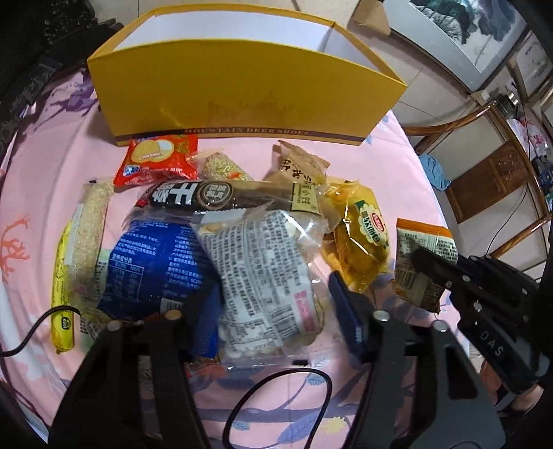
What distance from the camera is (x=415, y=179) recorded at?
0.937ft

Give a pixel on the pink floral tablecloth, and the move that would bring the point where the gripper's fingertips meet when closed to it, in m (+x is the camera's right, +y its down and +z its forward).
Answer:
(349, 162), offset (0.096, -0.110, 0.127)

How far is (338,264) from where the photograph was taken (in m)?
0.195

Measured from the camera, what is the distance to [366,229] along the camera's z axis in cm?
17.3

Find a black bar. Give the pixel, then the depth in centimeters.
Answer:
(221, 197), 13.7 centimeters

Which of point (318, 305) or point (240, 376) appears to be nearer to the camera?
point (318, 305)

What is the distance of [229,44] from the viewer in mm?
119

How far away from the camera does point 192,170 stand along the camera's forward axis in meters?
0.184

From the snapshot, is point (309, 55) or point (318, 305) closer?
point (318, 305)

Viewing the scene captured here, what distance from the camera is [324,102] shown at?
0.640 feet

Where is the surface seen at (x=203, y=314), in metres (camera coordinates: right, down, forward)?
(-0.030, 0.039, 0.078)

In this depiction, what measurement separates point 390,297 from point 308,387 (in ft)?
0.413

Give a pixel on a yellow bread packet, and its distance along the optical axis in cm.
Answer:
[363, 241], 17.3 cm

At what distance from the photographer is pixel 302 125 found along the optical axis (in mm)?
227

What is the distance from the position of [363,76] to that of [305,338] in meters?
0.227

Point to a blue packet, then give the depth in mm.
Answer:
[151,262], 119 mm

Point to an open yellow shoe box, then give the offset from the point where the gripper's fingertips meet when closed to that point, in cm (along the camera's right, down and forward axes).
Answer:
[241,93], offset (-3.1, -15.2, 3.9)

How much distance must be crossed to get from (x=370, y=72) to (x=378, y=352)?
22.2 centimetres

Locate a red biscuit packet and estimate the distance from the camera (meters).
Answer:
[155,159], 0.171 meters

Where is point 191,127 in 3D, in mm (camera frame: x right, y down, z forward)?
(-89, -98, 197)

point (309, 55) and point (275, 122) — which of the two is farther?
point (275, 122)

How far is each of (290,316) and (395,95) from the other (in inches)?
9.70

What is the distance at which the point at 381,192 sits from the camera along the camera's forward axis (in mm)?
252
